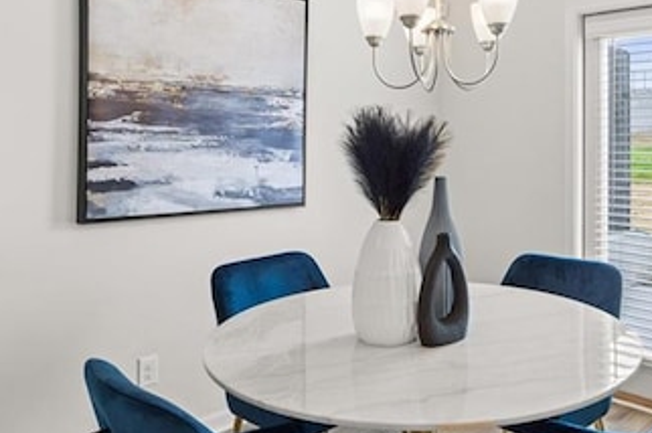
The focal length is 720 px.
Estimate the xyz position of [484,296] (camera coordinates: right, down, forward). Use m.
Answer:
(0.52, 0.26, 2.28)

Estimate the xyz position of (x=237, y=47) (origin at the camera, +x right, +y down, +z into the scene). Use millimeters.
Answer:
(-353, -697, 3180)

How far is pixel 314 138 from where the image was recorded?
354cm

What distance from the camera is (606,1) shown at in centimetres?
334

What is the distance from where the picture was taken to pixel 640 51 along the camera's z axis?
10.8 ft

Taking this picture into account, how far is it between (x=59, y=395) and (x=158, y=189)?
2.81 ft

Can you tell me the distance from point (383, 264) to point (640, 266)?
6.89 ft

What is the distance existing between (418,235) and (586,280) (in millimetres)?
1668

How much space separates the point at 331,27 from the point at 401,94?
57 cm

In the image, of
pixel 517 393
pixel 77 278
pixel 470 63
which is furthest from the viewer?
pixel 470 63

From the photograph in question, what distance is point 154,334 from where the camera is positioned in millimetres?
3004

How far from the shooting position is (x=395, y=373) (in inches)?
62.1

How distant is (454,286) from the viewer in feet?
5.80

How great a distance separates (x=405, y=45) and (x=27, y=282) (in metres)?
2.31

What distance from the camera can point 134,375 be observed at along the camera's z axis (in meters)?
2.95

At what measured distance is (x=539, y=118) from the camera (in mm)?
3664

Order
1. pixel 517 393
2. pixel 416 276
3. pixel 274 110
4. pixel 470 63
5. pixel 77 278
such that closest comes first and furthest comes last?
pixel 517 393 < pixel 416 276 < pixel 77 278 < pixel 274 110 < pixel 470 63

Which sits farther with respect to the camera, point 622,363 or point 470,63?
point 470,63

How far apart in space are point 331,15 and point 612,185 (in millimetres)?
1597

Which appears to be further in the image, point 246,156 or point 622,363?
point 246,156

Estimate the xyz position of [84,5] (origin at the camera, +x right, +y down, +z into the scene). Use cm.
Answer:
(-83, -73, 276)

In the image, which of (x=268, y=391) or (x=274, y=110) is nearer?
(x=268, y=391)

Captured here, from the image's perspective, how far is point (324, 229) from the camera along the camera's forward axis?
359 cm
